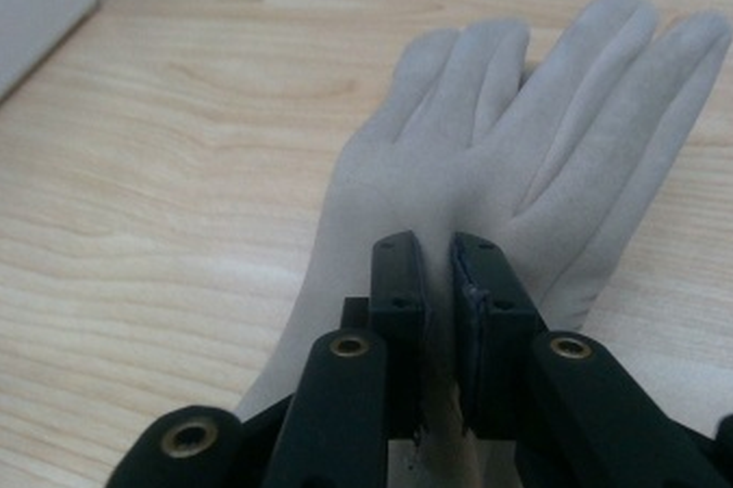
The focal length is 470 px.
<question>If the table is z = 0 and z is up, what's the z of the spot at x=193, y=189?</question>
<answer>0.0 centimeters.</answer>
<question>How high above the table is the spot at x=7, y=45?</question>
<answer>1.7 centimeters.</answer>
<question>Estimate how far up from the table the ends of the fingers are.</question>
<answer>3.6 centimeters.</answer>
